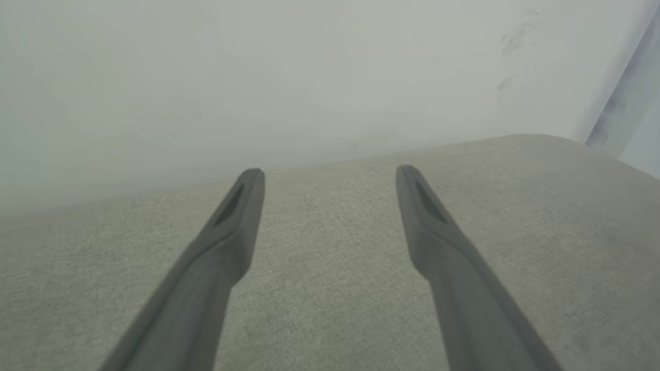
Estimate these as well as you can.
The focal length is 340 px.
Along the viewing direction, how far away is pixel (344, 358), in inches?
Somewhere near 7.1 inches.
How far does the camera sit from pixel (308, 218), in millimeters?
I'd estimate 276 millimeters.
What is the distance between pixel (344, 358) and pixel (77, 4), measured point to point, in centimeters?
Roughly 41.6 centimeters in a straight line.
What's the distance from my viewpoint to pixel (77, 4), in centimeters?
That's 33.4 centimeters.
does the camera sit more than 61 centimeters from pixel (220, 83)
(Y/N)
N.
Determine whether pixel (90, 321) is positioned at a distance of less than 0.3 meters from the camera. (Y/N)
Y.
